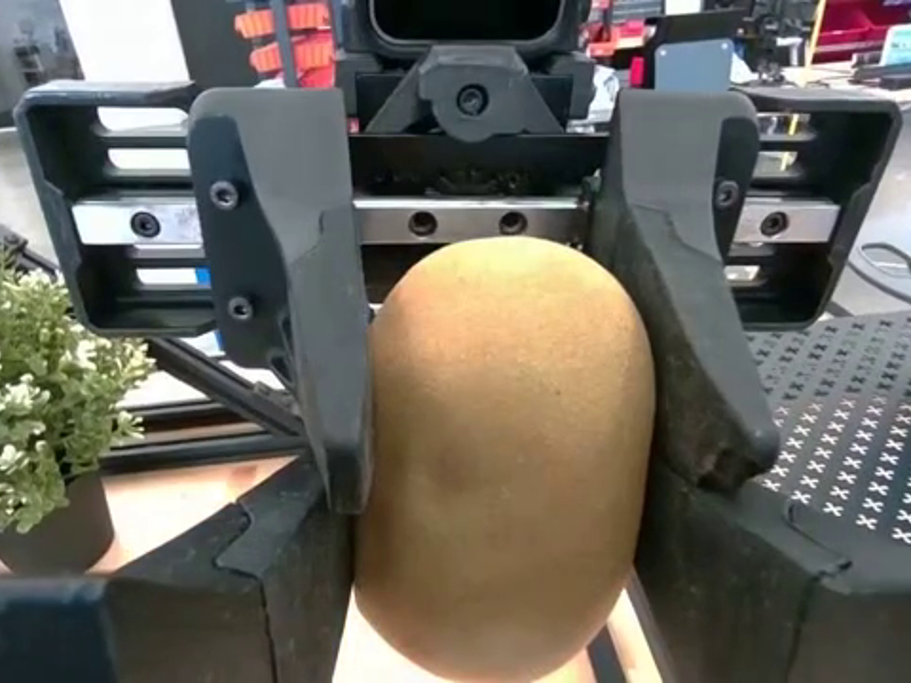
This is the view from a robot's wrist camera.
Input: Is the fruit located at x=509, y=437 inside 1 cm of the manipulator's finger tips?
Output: no
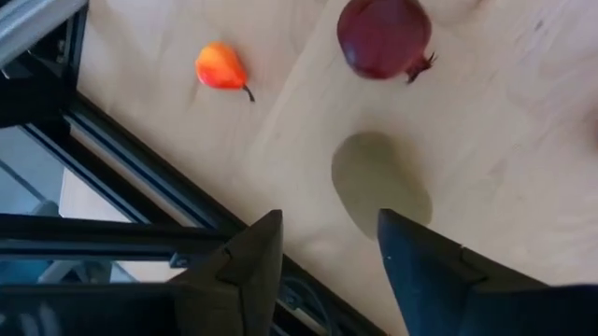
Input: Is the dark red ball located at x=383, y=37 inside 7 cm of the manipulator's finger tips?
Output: no
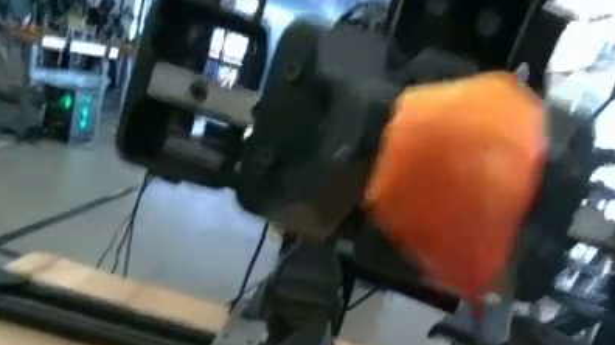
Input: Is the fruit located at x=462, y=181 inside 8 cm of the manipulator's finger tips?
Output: yes
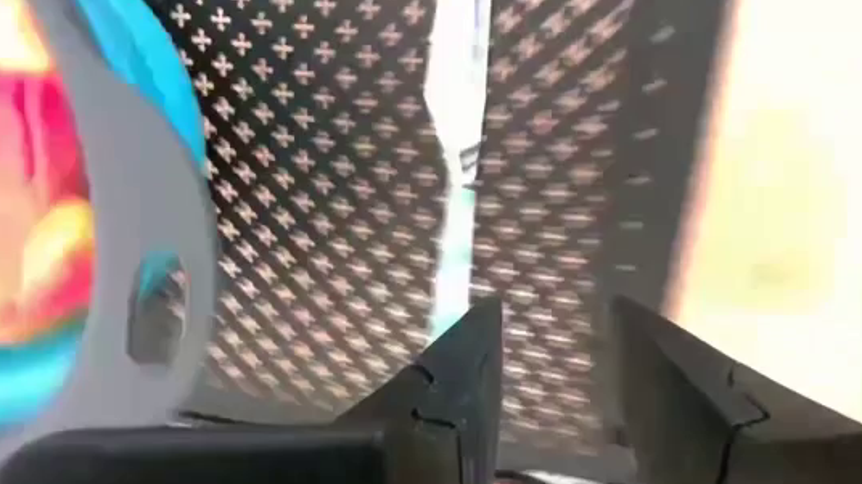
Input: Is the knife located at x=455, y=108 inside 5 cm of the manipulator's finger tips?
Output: no
